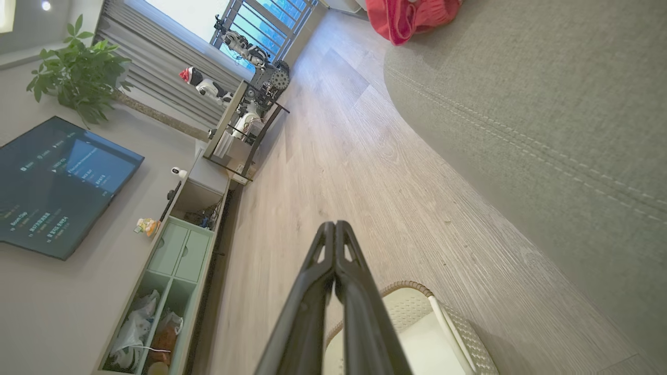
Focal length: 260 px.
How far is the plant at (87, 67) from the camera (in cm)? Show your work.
True span ≈ 76.1 cm
Opposite edges: (59, 102), (108, 44)
Span in the image = sqrt((108 - 59)^2 + (102 - 44)^2) = 76 px
Depth = focal length * true span / span in the image = 260 * 76.1 / 76 = 260.3 cm
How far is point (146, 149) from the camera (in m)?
2.614
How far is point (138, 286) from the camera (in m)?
1.478
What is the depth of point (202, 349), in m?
1.612
